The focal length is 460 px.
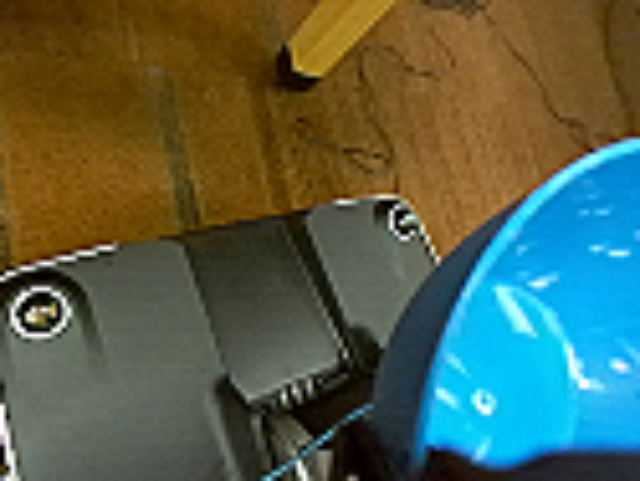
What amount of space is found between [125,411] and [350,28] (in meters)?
0.809

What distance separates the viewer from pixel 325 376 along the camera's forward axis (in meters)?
0.636

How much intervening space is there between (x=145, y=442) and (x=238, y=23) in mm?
855

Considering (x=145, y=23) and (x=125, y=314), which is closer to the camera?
(x=125, y=314)

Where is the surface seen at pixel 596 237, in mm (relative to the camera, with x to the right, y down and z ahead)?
(98, -1, 173)

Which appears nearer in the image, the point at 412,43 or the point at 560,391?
the point at 560,391

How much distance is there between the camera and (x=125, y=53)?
872mm

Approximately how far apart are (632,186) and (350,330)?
525 millimetres

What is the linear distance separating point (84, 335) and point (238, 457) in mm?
212

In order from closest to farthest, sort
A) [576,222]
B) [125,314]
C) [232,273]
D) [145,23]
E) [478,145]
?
1. [576,222]
2. [125,314]
3. [232,273]
4. [145,23]
5. [478,145]

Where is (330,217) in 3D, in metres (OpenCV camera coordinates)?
(0.015, -0.036, 0.719)

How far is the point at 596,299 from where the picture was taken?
186 mm

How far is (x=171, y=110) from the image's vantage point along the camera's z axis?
89.7 centimetres

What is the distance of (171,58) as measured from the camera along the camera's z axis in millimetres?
915

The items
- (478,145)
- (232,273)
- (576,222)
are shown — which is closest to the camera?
(576,222)

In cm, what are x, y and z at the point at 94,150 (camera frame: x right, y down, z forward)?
(-40.6, -16.2, 81.4)

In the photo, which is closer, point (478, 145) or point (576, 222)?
point (576, 222)

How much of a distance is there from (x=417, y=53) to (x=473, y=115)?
213mm

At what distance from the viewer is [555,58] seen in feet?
5.094

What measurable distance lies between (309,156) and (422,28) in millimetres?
519

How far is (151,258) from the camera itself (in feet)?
1.794

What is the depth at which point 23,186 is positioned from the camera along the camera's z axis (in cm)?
74.6

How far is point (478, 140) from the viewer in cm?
118.8
